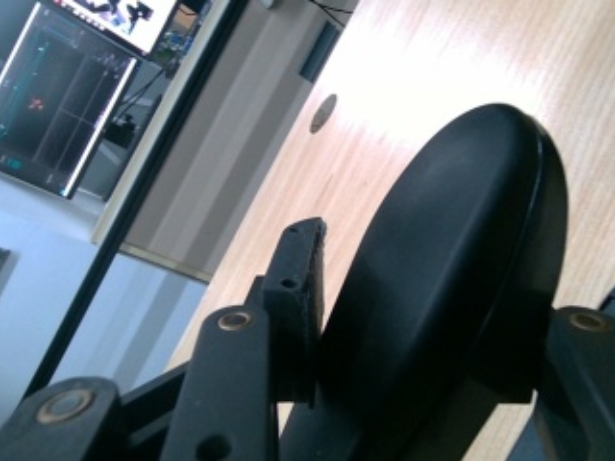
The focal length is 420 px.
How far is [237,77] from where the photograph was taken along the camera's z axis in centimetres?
146.7

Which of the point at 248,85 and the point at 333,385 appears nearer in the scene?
the point at 333,385

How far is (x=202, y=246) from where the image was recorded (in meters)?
1.54

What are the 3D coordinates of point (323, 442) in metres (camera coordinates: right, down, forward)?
(0.003, 0.041, 0.080)

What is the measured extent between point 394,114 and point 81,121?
5.588 ft

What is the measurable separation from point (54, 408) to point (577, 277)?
162mm

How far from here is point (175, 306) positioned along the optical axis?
1481 millimetres

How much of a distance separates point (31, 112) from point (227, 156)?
769 millimetres

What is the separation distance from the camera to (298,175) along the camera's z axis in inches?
17.55

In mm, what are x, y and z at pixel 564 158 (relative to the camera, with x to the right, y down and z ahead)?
(113, -32, 174)

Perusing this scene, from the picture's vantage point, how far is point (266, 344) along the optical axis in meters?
0.07

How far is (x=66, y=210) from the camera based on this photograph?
62.45 inches

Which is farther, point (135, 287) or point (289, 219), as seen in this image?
point (135, 287)

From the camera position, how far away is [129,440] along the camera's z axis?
0.213 feet

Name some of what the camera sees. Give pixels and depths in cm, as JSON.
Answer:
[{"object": "rounded shell", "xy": [454, 260], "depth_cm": 6.6}]

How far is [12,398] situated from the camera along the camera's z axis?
1363 millimetres

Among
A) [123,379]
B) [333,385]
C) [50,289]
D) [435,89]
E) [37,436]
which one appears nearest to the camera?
[37,436]

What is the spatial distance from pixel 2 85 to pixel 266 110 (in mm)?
952
